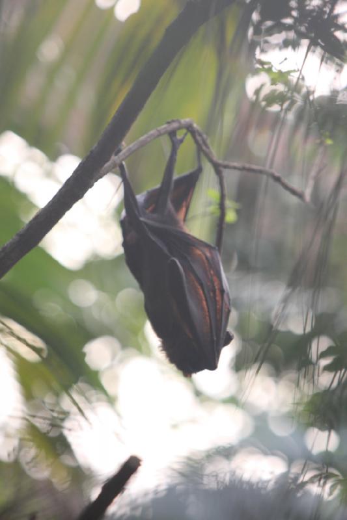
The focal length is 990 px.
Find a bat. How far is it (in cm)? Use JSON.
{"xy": [176, 270], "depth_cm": 113.6}
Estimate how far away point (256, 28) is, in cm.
79.8
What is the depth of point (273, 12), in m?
0.77
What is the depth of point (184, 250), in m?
1.17
